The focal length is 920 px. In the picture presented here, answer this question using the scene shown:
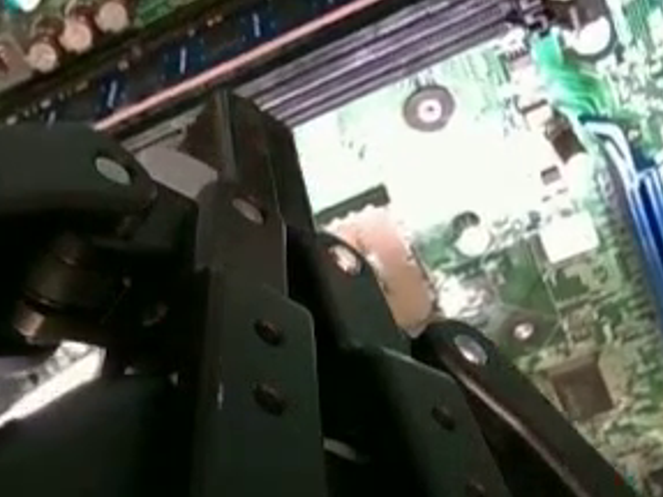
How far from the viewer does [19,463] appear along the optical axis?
0.071 meters

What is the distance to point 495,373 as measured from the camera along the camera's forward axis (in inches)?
4.69

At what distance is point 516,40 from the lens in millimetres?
209

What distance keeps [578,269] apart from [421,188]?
0.051 m

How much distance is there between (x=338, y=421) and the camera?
10.0cm

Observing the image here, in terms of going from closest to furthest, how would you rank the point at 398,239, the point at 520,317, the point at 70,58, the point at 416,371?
the point at 416,371 → the point at 70,58 → the point at 398,239 → the point at 520,317

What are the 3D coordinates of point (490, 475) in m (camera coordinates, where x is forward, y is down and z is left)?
(0.091, 0.021, -0.015)

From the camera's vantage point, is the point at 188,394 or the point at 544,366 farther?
the point at 544,366

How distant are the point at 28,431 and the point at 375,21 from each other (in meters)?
0.141

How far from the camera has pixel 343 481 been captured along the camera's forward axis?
0.089 metres

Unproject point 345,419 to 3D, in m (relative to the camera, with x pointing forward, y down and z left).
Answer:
(0.099, 0.018, -0.001)

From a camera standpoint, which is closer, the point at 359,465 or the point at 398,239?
the point at 359,465

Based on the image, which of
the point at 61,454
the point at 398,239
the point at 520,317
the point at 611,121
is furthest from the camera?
the point at 520,317

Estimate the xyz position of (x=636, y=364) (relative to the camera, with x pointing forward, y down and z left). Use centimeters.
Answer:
(27.2, 3.2, -8.4)

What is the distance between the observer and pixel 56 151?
0.105 m

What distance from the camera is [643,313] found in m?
0.261

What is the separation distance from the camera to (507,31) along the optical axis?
0.201m

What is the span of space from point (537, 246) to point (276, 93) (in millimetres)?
83

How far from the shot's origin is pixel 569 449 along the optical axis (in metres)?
0.111

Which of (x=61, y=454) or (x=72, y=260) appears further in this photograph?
(x=72, y=260)

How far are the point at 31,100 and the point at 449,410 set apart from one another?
0.432 ft

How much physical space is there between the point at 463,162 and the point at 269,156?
0.311 feet

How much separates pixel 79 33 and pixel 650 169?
5.26 inches
